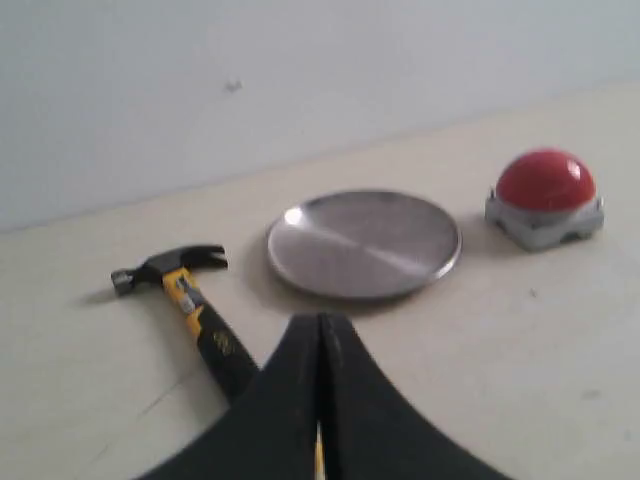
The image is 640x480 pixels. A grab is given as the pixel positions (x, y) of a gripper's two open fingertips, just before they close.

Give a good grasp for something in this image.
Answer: [[170, 328], [230, 311]]

